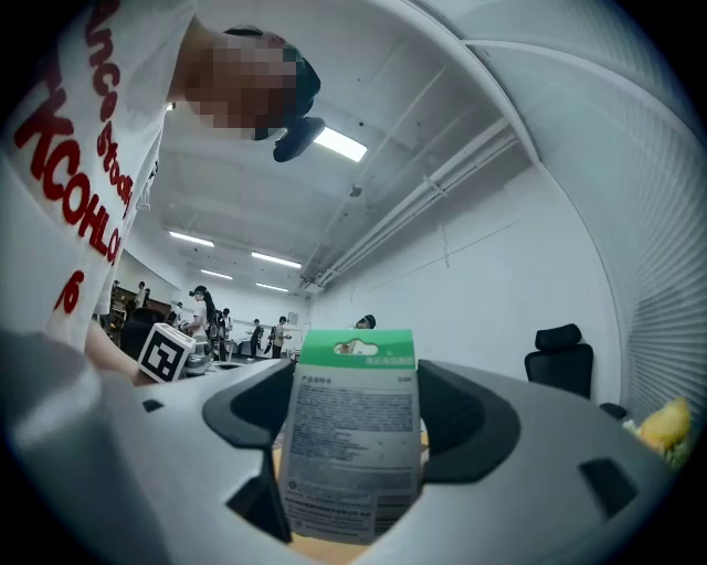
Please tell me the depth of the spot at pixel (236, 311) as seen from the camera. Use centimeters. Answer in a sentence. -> The spot at pixel (236, 311) appears at a camera distance of 512.5 centimeters.
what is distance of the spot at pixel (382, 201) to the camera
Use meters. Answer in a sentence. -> The camera is separated from the spot at pixel (382, 201) by 2.912 meters.
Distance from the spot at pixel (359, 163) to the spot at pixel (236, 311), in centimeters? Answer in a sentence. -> The actual distance between the spot at pixel (236, 311) and the spot at pixel (359, 163) is close to 589.7 centimeters.
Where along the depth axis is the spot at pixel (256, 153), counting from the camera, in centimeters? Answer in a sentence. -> The camera is separated from the spot at pixel (256, 153) by 208.0 centimeters.
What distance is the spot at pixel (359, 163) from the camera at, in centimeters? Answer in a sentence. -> The spot at pixel (359, 163) is at a depth of 232.1 centimeters.
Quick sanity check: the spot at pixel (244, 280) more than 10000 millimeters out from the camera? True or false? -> false
